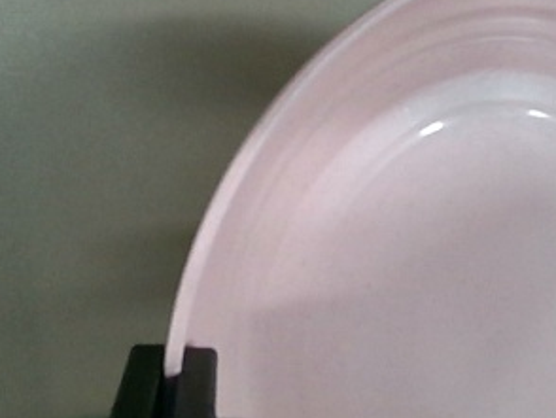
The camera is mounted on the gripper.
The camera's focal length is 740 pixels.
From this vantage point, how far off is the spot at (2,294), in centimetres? I'd say 29.0 centimetres.
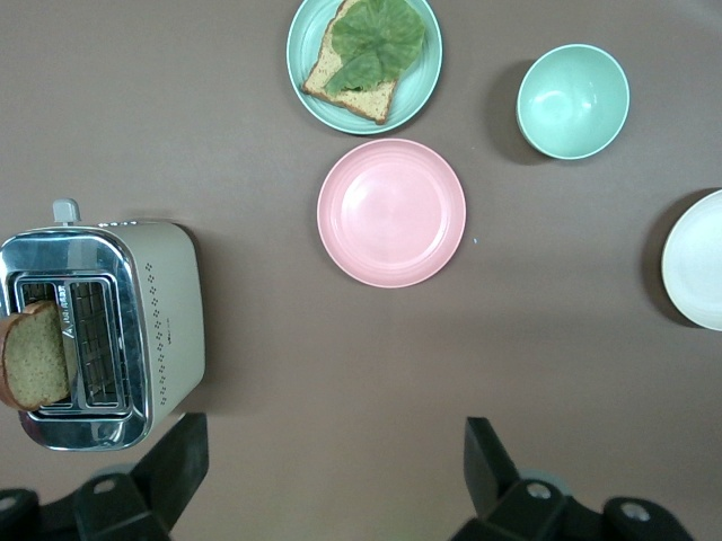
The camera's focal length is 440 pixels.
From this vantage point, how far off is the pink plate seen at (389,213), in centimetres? I'd say 61.0 centimetres.
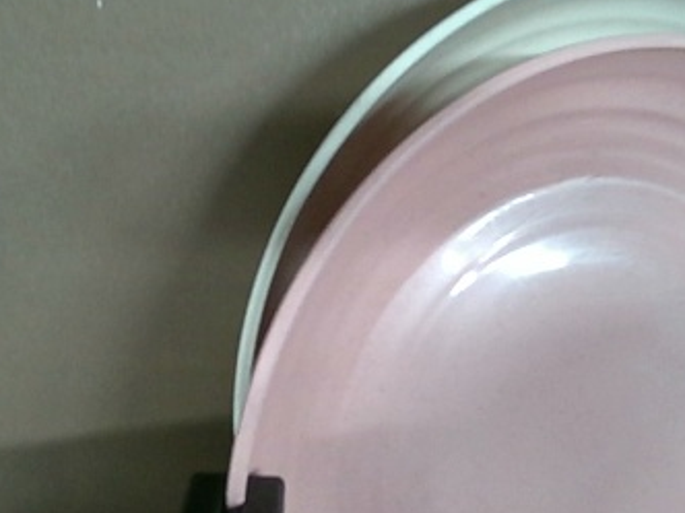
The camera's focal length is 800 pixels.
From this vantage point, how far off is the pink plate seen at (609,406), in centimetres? I'd say 19.5 centimetres.
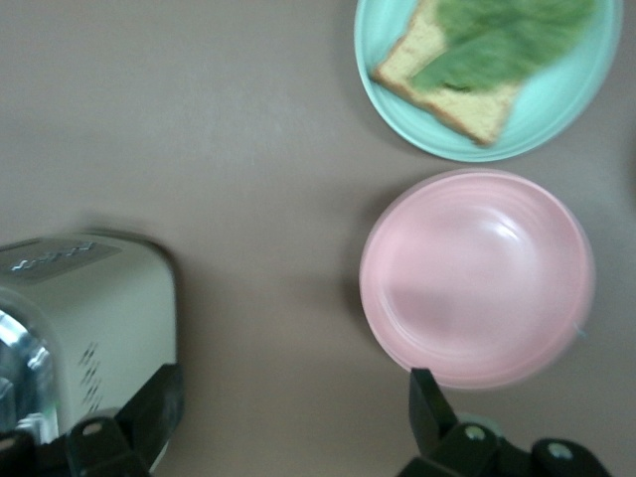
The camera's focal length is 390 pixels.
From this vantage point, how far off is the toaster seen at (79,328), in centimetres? I'd say 24.4 centimetres.
